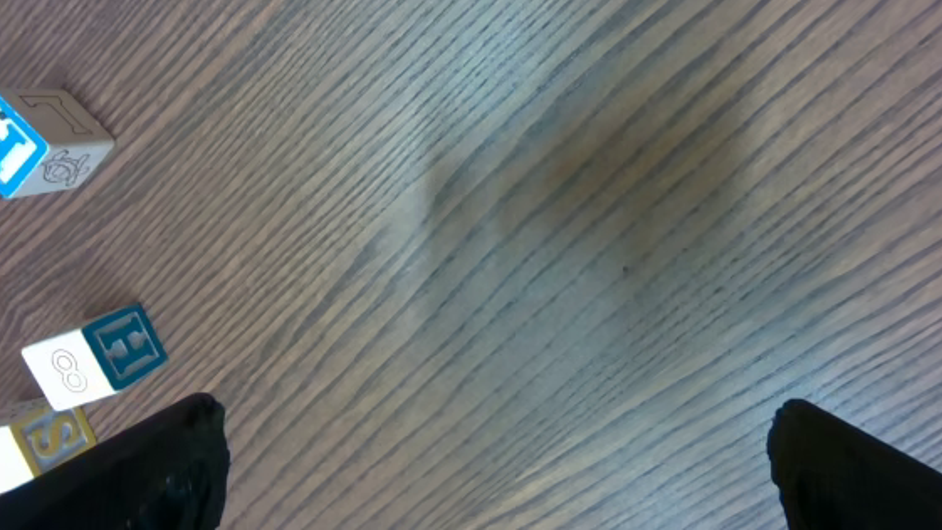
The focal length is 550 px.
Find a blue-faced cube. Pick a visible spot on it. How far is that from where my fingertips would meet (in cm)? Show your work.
Where the fingertips would meet: at (509, 425), depth ≈ 9.5 cm
Blue-faced cube: at (42, 141), depth ≈ 20.3 cm
Ahead = object depth - fingertip depth = 20.3 - 9.5 = 10.8 cm
Right of the fingertips ≈ -17.6 cm
Down from the fingertips ≈ -6.7 cm
Straight-line distance = sqrt(ahead^2 + right^2 + down^2) = sqrt(10.8^2 + (-17.6)^2 + (-6.7)^2) = 21.7 cm
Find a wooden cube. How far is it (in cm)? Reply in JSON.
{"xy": [32, 436], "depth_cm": 23.9}
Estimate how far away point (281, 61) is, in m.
0.213
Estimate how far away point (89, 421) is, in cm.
26.1
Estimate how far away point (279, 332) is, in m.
0.239
